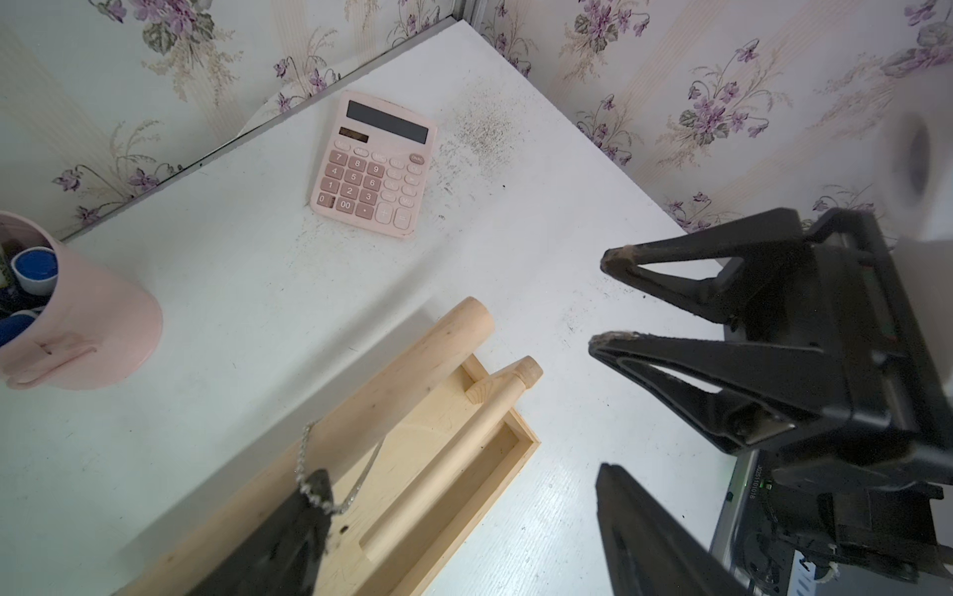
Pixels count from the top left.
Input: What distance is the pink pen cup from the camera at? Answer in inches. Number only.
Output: 9.2
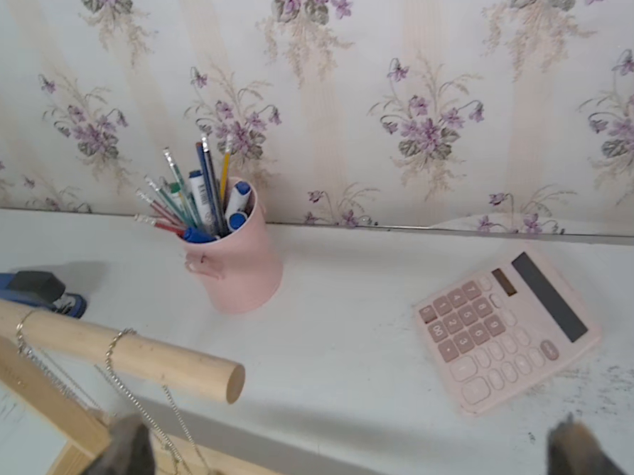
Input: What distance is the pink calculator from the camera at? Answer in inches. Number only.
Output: 18.4
